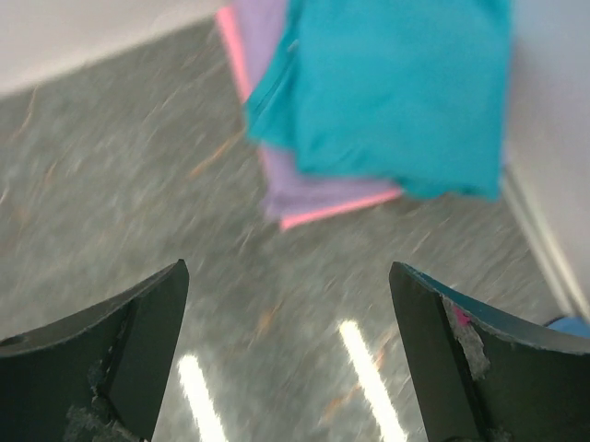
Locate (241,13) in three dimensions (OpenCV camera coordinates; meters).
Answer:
(-0.050, -0.201, 0.343)

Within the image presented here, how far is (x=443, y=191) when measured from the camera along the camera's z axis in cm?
30.9

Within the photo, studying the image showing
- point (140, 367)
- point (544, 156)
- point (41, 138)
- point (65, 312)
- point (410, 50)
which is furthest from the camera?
point (41, 138)

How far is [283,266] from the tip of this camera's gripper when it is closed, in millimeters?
208

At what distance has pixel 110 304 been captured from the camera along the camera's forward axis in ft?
0.331

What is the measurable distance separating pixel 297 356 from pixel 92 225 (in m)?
0.249

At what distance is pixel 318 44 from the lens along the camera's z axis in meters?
0.313

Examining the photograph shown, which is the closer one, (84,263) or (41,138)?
(84,263)

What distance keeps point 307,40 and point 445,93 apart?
12.8 centimetres

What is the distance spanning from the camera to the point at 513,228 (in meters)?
0.349

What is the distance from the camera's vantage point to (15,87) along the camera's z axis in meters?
0.399

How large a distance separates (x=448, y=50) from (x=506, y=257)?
0.655 feet

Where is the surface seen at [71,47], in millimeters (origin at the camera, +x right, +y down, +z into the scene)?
(-240, -189, 385)

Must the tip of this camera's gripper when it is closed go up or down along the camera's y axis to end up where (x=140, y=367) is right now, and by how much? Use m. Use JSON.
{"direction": "down", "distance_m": 0.021}

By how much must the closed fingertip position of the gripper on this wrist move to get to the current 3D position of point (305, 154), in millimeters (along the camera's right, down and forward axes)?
(12, -77, 149)

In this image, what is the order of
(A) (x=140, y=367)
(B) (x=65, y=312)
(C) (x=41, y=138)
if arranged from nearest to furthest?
(A) (x=140, y=367) < (B) (x=65, y=312) < (C) (x=41, y=138)

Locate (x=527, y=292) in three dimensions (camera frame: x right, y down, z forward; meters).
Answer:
(0.223, 0.067, 0.339)

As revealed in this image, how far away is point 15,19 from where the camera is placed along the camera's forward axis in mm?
334

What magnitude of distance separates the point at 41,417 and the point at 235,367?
0.298 m

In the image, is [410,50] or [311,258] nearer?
[410,50]

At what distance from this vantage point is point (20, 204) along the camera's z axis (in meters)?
0.380

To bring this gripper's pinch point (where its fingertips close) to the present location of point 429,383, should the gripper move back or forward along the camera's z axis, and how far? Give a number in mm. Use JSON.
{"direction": "back", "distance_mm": 39}

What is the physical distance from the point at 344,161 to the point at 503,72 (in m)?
0.157

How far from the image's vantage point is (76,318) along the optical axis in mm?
92

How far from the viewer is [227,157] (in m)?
0.376

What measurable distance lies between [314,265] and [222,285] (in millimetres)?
93

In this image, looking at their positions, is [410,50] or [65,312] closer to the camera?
[410,50]
